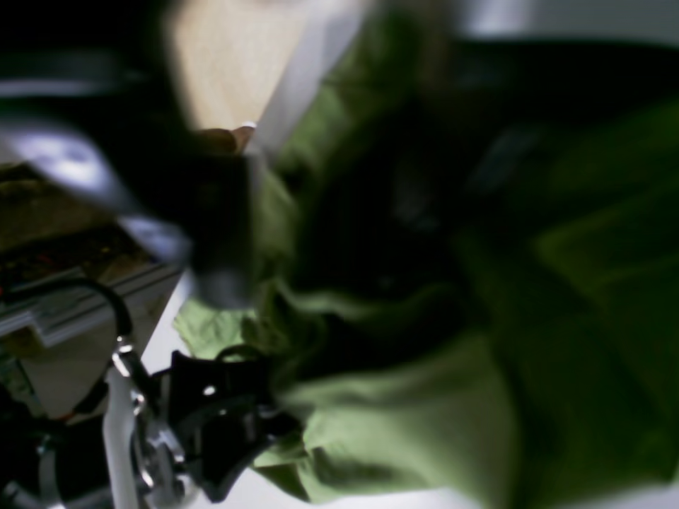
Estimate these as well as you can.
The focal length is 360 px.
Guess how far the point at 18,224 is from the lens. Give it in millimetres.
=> 720 mm or so.
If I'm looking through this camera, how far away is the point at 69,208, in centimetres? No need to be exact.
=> The depth is 79 cm.
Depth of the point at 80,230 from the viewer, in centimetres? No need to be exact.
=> I'd estimate 81 cm.
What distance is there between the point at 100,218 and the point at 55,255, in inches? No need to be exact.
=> That's roughly 5 in.
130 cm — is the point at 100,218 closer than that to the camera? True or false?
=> true
